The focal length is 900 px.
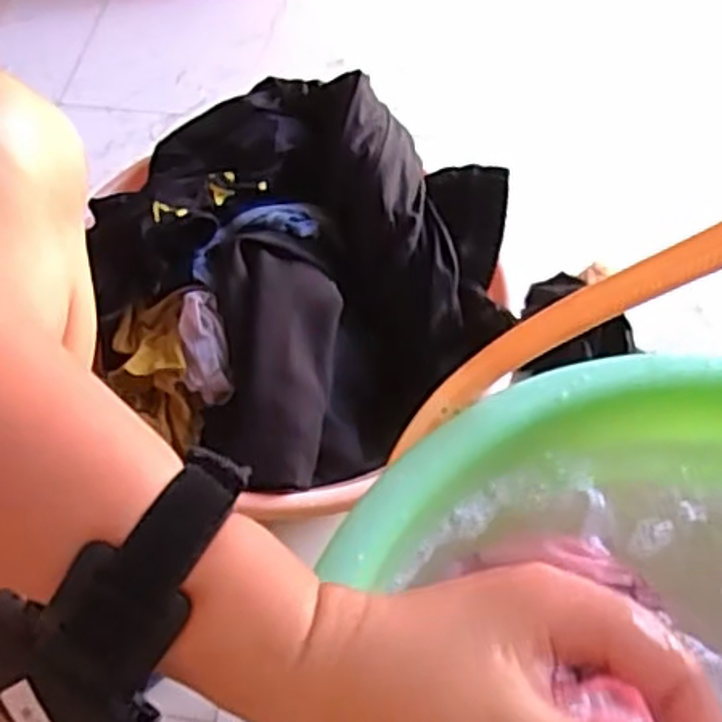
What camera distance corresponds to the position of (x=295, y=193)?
0.675 meters

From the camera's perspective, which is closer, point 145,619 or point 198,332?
point 145,619

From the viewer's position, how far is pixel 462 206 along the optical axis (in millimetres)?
716

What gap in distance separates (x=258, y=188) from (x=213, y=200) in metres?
0.036

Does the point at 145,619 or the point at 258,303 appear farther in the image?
the point at 258,303

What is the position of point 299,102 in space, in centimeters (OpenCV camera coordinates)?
(-5.1, -21.2, 70.3)

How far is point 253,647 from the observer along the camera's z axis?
25.8 centimetres

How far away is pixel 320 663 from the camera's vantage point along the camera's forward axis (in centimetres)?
25.6

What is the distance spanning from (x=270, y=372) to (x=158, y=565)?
34.4cm

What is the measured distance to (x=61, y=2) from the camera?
114.3 cm

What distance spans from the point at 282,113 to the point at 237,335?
200 millimetres

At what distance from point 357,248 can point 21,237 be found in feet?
1.199

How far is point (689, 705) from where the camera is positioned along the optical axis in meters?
0.258

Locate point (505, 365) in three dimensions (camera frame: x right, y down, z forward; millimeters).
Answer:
(77, -2, 514)

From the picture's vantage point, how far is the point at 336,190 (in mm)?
664

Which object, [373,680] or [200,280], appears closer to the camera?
[373,680]

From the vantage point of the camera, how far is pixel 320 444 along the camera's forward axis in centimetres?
62.7

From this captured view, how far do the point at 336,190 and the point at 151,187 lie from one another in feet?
0.455

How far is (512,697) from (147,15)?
3.490 feet

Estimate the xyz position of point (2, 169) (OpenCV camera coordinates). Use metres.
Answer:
(-0.139, -0.074, 0.325)

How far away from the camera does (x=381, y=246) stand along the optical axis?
67.1cm
